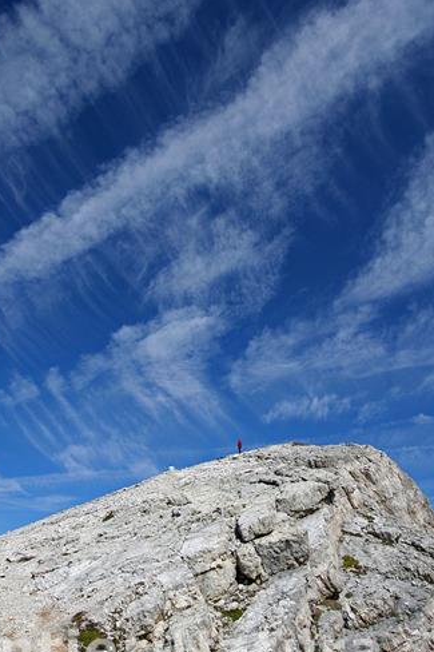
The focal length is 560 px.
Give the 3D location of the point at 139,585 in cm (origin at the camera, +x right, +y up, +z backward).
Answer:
(-529, -1795, -3716)

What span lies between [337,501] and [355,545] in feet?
15.3

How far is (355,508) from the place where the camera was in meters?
49.5

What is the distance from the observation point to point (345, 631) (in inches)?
1340

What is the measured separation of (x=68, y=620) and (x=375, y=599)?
20.4 meters

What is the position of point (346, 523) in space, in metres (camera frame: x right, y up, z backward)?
(10.78, -16.67, -46.23)

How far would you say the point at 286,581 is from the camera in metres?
36.9

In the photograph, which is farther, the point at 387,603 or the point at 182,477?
the point at 182,477

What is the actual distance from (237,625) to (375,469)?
27.5m

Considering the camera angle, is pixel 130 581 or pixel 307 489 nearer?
pixel 130 581

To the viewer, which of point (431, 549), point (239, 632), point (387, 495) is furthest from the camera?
point (387, 495)

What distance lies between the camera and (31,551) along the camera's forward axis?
52178 mm

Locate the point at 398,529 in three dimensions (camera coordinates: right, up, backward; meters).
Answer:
(14.92, -17.01, -45.77)

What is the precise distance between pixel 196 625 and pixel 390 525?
2090 centimetres

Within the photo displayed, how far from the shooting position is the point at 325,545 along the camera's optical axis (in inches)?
1578

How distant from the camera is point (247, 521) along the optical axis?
139 ft

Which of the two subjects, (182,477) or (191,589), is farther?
(182,477)

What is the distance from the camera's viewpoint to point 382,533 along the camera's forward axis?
4536 centimetres

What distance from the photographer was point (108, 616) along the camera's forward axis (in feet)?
116

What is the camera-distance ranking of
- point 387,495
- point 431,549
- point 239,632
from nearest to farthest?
point 239,632 → point 431,549 → point 387,495

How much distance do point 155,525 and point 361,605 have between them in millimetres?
20324

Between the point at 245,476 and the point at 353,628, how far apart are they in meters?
23.4

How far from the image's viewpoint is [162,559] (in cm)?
4043
